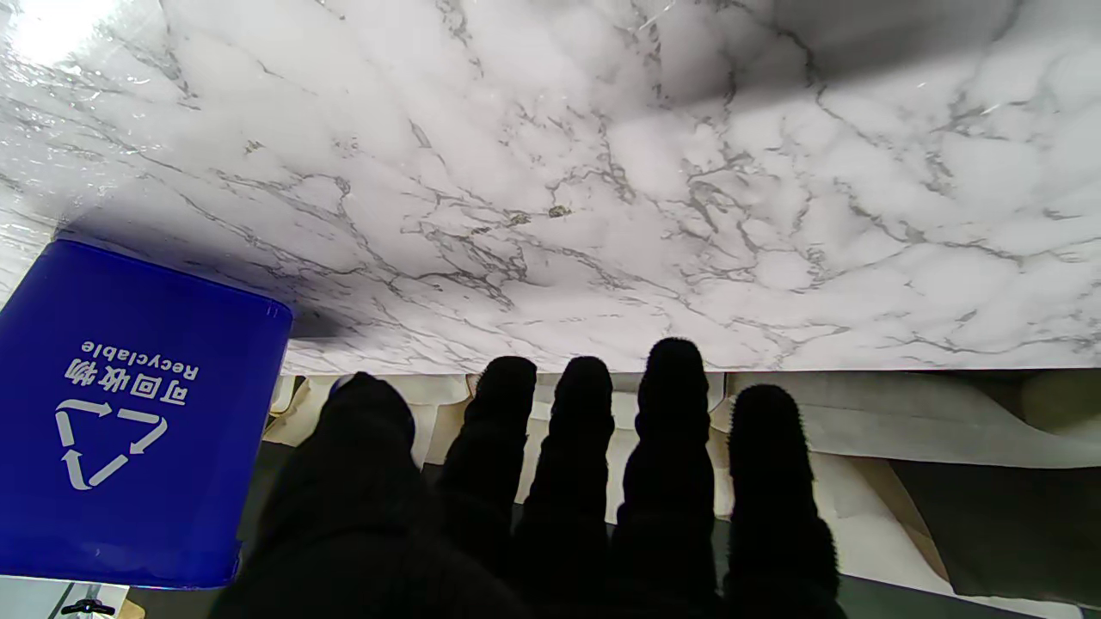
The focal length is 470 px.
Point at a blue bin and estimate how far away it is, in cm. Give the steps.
Position in the image: (143, 349)
Edges: (86, 580), (157, 266)
Span in pixels = √((157 − 86)² + (580 − 266)²) = 322 px
Real span ≈ 24.3 cm
Depth = focal length × real span / span in pixels = 470 × 24.3 / 322 = 35.5 cm
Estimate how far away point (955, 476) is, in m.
0.542
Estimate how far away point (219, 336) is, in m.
0.412
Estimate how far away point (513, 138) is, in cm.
21.0
